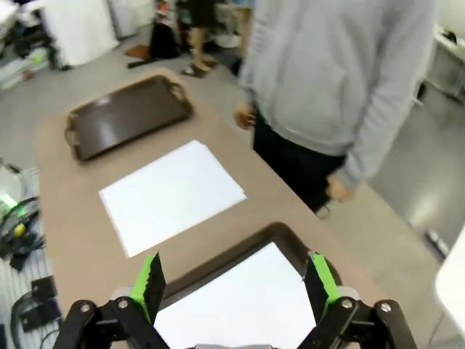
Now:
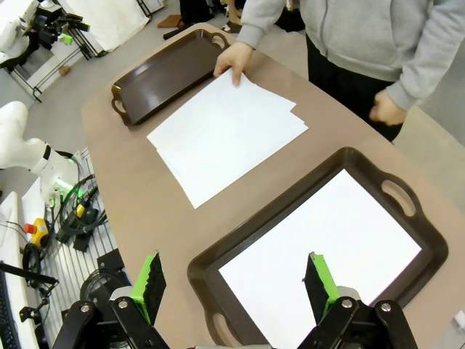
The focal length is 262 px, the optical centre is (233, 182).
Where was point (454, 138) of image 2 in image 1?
[390, 208]
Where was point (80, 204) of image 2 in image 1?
[21, 223]
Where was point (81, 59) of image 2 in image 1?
[46, 67]
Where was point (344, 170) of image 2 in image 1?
[273, 242]
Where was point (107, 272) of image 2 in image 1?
[40, 296]
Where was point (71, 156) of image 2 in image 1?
[18, 172]
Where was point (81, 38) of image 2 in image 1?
[51, 49]
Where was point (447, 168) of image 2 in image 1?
[380, 236]
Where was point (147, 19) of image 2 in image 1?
[117, 43]
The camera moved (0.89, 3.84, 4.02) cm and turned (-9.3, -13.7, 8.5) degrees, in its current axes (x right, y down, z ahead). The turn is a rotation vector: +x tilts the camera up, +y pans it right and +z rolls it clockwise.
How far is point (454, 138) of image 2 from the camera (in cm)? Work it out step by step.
Match in image 1: (390, 208)
Lens distortion: too large to triangulate
Estimated depth ≈ 125.1 cm
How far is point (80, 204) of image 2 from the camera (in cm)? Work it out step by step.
Match in image 1: (21, 223)
Lens distortion: too large to triangulate
Estimated depth ≈ 79.6 cm
